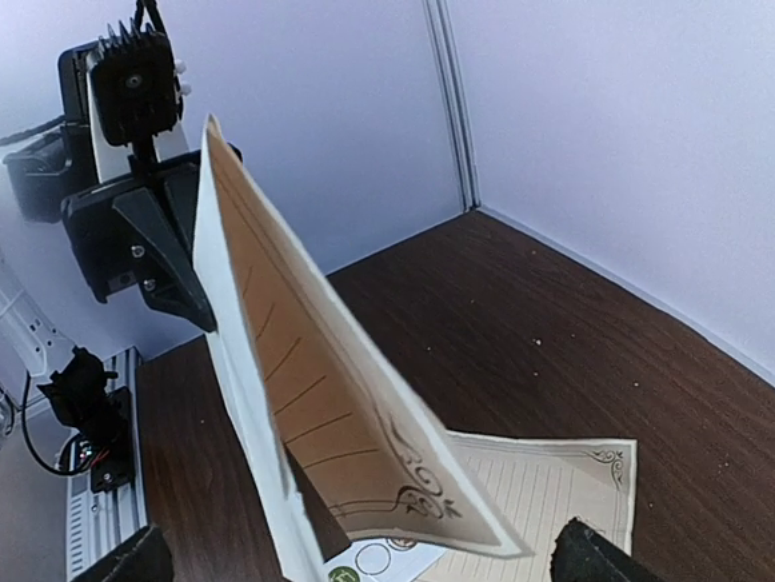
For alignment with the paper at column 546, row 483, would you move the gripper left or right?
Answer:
right
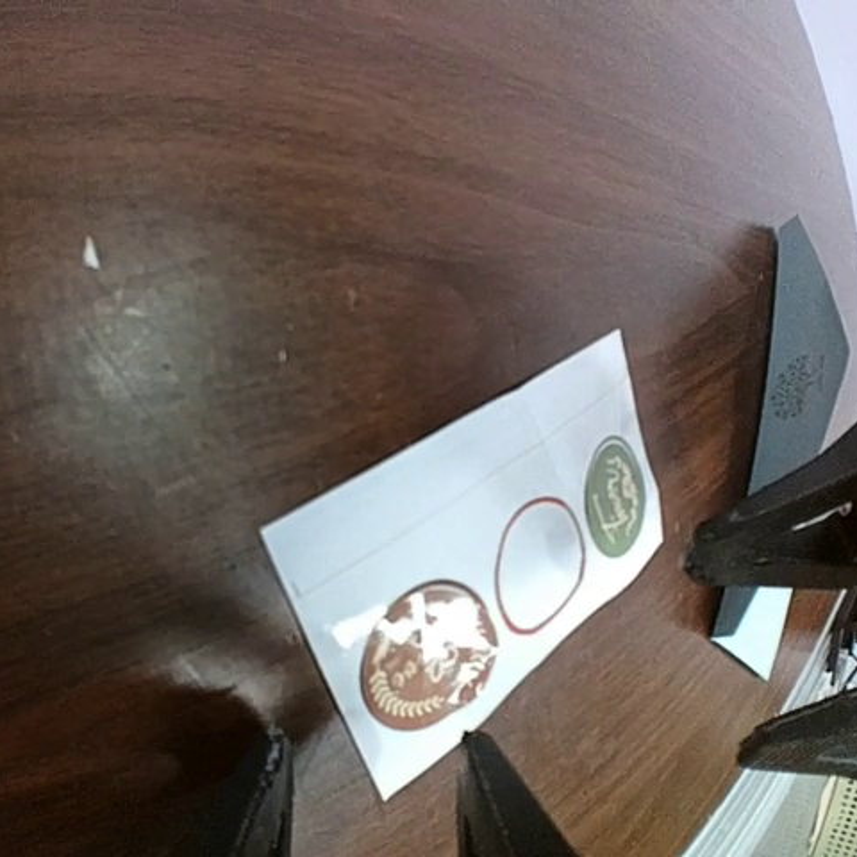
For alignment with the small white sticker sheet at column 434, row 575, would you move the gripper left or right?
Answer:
right
